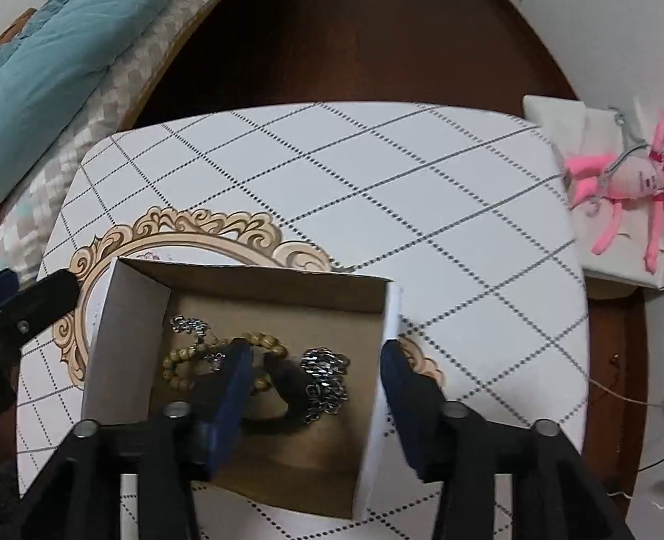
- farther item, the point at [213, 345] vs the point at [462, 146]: The point at [462, 146].
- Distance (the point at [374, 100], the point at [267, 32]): 667 mm.
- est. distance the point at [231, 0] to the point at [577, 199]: 1920 mm.
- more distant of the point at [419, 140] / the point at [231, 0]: The point at [231, 0].
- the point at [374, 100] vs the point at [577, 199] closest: The point at [577, 199].
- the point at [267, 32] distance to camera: 1087 mm.
